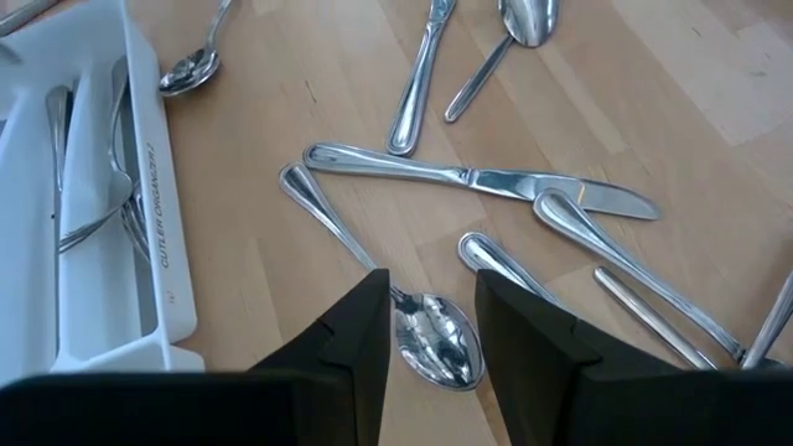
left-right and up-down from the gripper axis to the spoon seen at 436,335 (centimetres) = right by 1.1, then down by 6.9
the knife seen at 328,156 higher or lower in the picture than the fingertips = higher
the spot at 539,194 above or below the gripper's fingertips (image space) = above
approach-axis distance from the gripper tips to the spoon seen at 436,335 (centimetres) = 7.7
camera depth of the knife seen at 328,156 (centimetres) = 27.3
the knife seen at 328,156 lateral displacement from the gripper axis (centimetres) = left by 5.4
